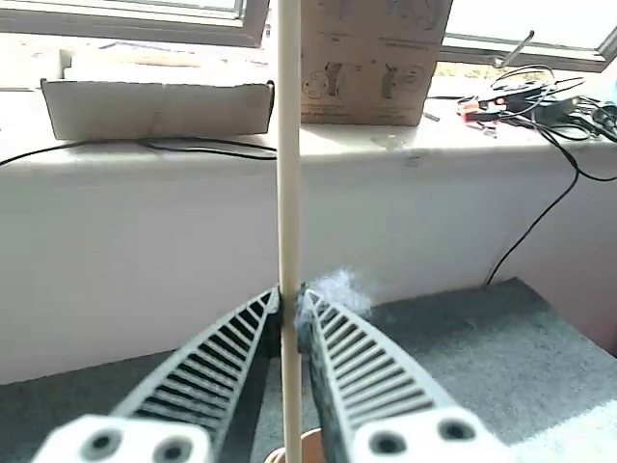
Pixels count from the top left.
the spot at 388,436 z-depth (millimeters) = 74
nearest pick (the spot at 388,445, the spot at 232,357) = spot at 388,445
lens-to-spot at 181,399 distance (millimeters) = 86
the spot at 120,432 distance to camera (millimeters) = 72
